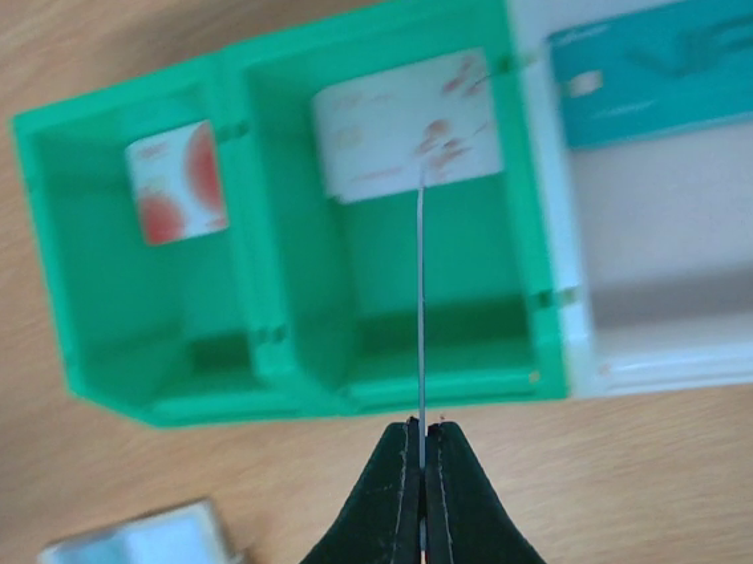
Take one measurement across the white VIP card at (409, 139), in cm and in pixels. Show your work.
Real size ≈ 5.6 cm
Opposite edges: (395, 70), (418, 184)
Size in pixels = sqrt((418 - 395)^2 + (184 - 70)^2) = 116 px
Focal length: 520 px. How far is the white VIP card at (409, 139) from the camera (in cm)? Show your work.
Distance from the camera = focal length * real size / size in pixels = 520 * 5.6 / 116 = 25.1 cm
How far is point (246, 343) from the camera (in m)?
0.319
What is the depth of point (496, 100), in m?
0.193
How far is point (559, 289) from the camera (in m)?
0.194
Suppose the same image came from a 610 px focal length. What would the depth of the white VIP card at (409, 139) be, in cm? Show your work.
Distance from the camera = focal length * real size / size in pixels = 610 * 5.6 / 116 = 29.4 cm
